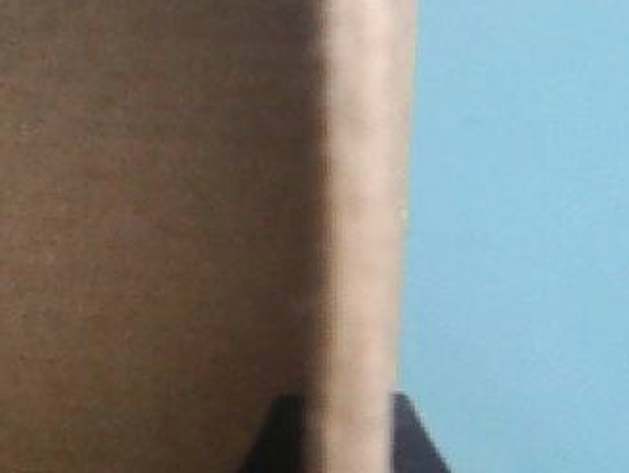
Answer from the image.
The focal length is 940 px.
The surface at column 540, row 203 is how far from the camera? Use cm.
about 35.7 cm
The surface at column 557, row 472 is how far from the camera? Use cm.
about 34.1 cm
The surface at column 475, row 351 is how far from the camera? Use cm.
about 34.4 cm
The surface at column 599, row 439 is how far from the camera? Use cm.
about 34.5 cm
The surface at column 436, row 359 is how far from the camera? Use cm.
about 34.2 cm
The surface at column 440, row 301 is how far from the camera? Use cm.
about 34.5 cm
